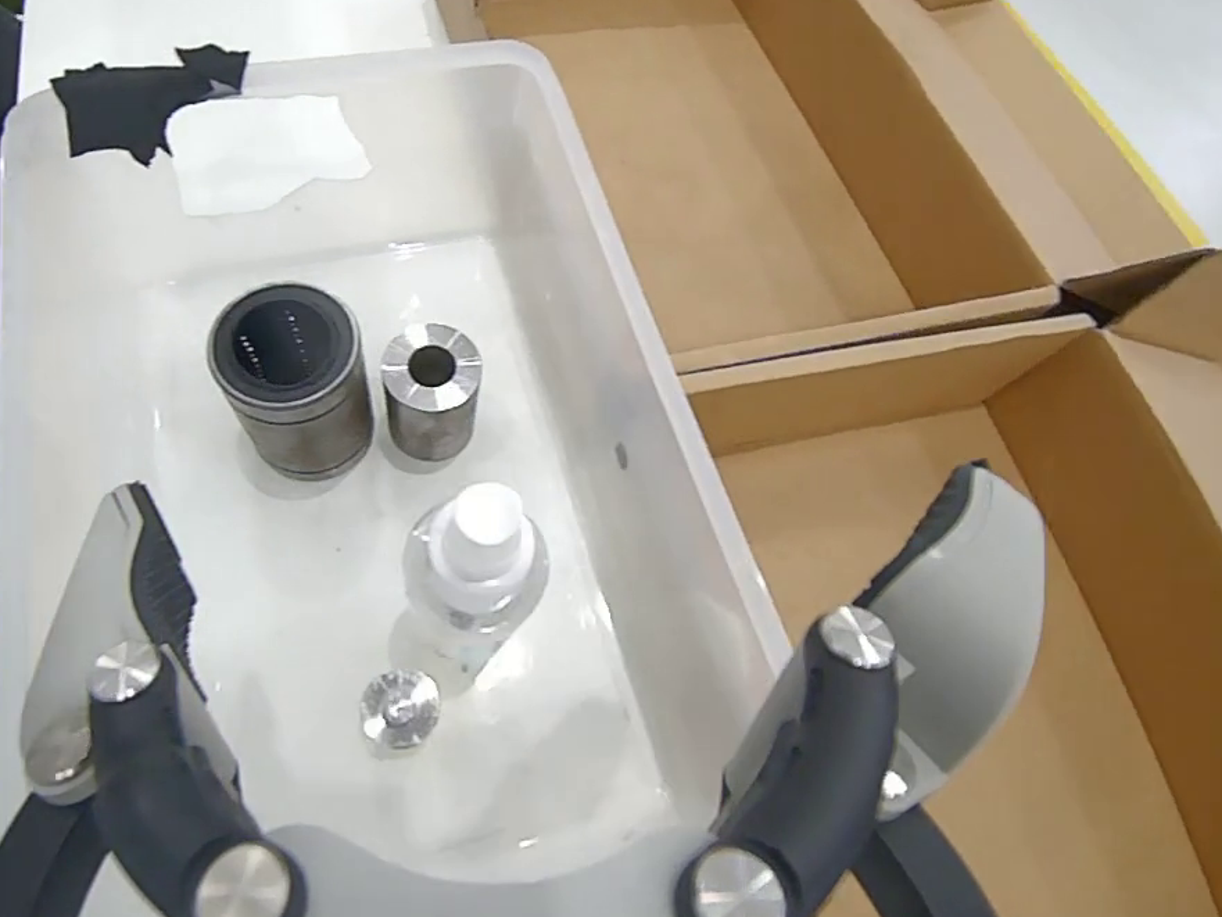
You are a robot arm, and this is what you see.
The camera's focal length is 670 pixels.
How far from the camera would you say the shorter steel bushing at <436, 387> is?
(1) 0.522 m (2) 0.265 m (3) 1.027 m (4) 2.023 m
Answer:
(2)
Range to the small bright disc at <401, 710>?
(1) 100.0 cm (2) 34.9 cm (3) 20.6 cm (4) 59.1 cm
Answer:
(3)
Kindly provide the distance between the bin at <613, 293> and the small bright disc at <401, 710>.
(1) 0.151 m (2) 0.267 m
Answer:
(1)
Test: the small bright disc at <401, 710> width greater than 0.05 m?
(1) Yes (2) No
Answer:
(2)
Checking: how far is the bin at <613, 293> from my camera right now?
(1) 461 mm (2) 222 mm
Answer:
(2)
